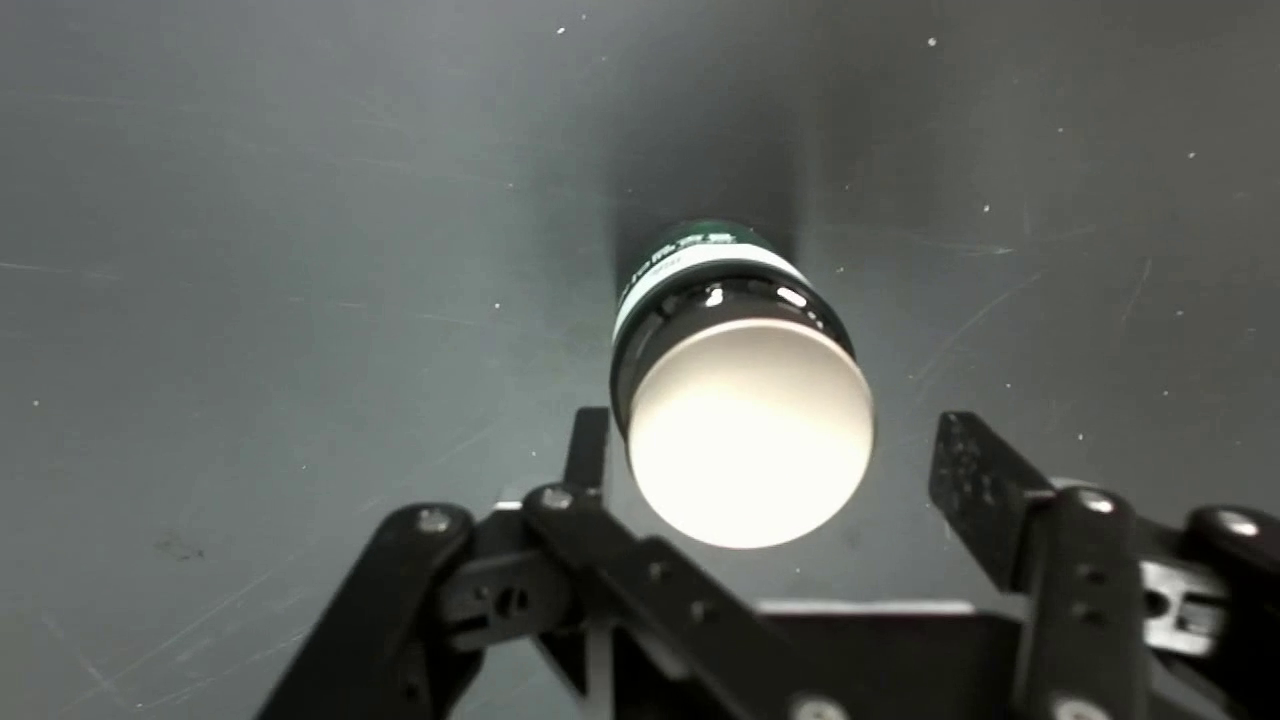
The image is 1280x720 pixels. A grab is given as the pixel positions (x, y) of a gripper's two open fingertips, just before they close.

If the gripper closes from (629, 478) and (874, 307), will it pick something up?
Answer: Yes

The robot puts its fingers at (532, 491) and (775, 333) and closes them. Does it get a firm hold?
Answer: No

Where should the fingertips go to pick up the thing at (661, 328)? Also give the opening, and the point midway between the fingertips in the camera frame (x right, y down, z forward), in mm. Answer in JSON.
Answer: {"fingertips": [[579, 426], [887, 325]], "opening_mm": 81, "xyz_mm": [22, 3, 185]}

